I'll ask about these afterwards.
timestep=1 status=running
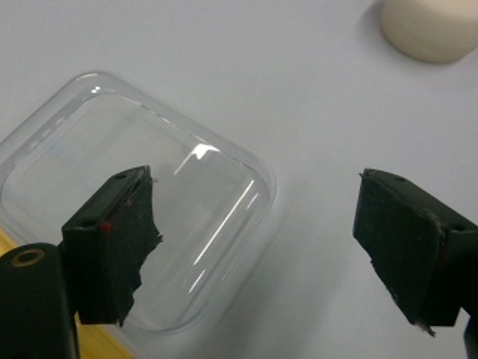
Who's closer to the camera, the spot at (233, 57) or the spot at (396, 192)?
The spot at (396, 192).
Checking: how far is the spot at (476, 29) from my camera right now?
7.4 inches.
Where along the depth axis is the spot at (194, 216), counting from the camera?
6.5 inches.
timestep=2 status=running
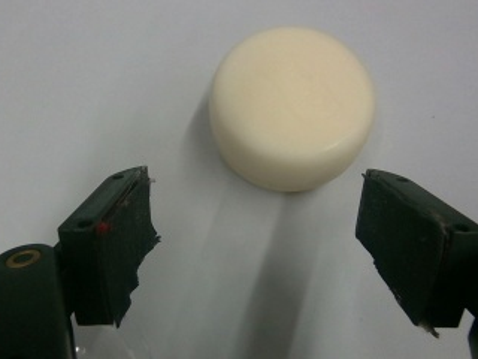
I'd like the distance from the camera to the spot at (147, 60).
6.7 inches.
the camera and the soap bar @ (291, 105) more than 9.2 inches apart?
Nope.
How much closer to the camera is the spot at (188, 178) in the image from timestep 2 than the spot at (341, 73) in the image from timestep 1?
2.4 inches.
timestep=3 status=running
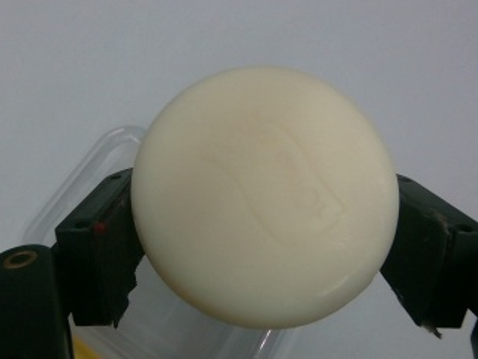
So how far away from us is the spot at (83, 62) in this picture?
8.2 inches.
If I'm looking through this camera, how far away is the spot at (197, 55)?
8.3 inches.
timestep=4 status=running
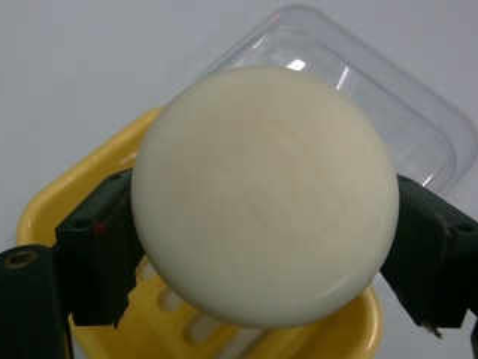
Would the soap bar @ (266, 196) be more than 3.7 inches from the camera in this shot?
Nope.
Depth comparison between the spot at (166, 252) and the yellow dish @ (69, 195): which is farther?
The yellow dish @ (69, 195).
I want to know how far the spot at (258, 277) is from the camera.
2.5 inches.
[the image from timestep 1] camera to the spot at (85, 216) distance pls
2.8 inches.
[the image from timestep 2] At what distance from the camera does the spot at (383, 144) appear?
6.1 inches.
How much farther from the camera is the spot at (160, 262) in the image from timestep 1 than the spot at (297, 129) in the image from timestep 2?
1.5 inches.
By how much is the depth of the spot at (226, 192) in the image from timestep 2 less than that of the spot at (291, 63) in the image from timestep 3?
2.5 inches.
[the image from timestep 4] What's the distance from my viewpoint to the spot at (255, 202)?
2.7 inches.
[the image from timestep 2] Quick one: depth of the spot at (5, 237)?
5.4 inches.
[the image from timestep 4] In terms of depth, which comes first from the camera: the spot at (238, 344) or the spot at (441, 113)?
The spot at (238, 344).
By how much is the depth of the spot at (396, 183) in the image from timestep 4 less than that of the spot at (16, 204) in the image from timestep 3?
3.9 inches.
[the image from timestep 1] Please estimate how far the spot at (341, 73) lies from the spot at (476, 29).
2.9 inches.
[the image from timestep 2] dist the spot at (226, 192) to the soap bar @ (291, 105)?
1.9 inches.
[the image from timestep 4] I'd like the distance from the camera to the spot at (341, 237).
2.6 inches.
